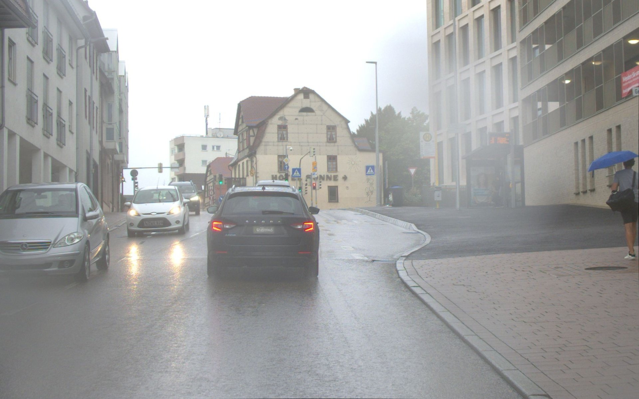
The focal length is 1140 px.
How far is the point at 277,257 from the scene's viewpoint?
16970 mm

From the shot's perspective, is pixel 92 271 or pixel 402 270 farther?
pixel 402 270

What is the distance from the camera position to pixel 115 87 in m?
63.0

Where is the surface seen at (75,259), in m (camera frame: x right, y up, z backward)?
(-3.82, -1.01, -18.04)

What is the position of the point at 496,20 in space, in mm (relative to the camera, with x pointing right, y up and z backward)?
(11877, 11556, -75624)

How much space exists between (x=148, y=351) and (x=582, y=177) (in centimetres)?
3979

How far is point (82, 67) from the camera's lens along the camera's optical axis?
4807 cm

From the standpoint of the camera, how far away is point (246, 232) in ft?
55.7

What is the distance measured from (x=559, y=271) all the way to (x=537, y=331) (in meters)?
6.38

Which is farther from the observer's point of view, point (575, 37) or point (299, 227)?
point (575, 37)

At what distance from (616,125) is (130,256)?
25.1 metres

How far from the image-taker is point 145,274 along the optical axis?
739 inches

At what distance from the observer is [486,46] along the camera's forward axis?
3065 inches

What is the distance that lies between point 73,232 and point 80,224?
6.7 inches

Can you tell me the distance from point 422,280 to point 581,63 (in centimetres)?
3278

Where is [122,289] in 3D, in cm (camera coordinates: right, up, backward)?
(-278, -134, -1628)

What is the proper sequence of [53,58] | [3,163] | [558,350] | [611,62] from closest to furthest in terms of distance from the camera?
[558,350]
[3,163]
[53,58]
[611,62]

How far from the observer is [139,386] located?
8.56m

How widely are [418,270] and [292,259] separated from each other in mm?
3276

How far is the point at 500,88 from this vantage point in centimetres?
7503

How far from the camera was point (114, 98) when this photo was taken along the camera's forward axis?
63128 mm

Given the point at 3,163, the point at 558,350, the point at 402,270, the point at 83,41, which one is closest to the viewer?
the point at 558,350

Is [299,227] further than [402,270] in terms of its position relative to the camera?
No
